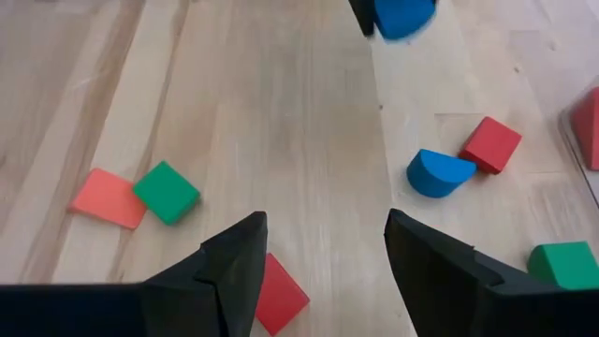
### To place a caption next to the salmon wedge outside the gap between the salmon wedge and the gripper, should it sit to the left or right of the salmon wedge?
left

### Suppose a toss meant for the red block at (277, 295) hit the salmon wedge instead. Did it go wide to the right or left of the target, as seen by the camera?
left

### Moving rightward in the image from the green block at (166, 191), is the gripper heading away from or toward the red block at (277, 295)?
toward

